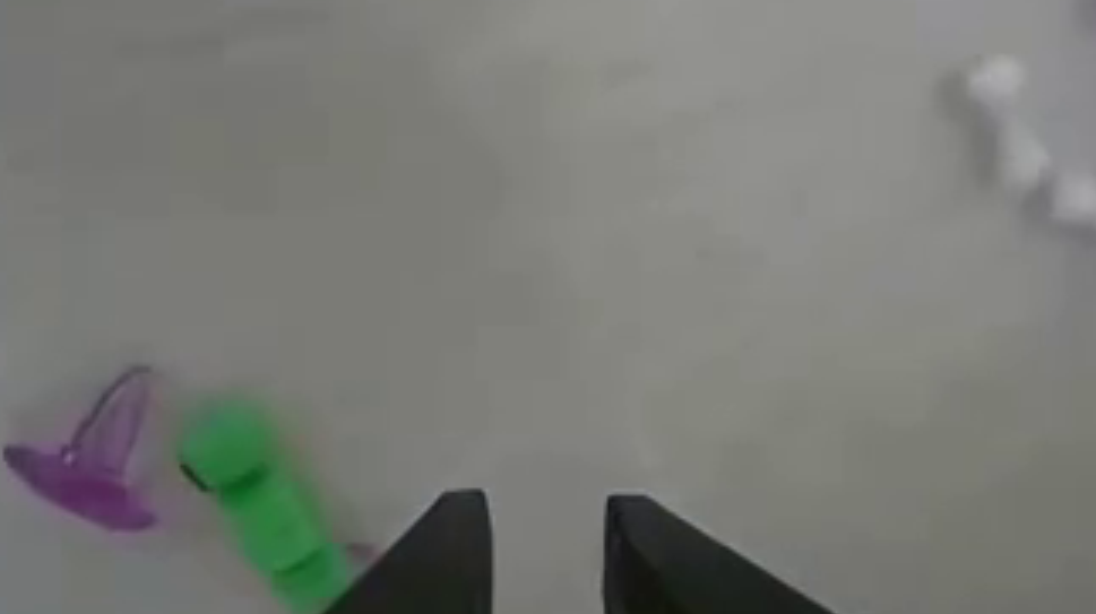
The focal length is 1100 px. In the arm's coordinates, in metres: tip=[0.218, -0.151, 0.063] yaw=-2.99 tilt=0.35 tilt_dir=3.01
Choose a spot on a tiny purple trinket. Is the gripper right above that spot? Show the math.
Tiny purple trinket: at (83, 476)
Spot straight below the gripper: (373, 296)
Gap right in the image ≈ -0.046 m
Gap up in the image ≈ -0.023 m
Image right, in the arm's axes = (cos(yaw), sin(yaw)) = (cos(-2.99), sin(-2.99)) = (-0.989, -0.151)
Image up, in the arm's axes = (-sin(yaw), cos(yaw)) = (0.151, -0.989)
Move = gap right × image right + gap up × image up = -0.046 × (-0.989, -0.151) + (-0.023) × (0.151, -0.989) = (0.042, 0.030) m
Goal = tip + move = (0.218, -0.151) + (0.042, 0.030) = (0.260, -0.121) m
Distance to move = √(0.042² + 0.030²) = 0.052 m
Lined up (within 0.02 m)? 0.052 ≥ 0.02, so no
